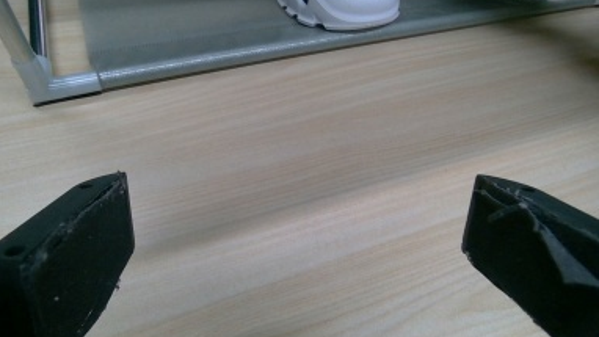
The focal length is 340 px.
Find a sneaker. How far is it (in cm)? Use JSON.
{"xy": [336, 5], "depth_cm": 22.2}
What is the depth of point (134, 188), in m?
0.166
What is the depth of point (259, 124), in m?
0.196
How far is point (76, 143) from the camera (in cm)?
17.5
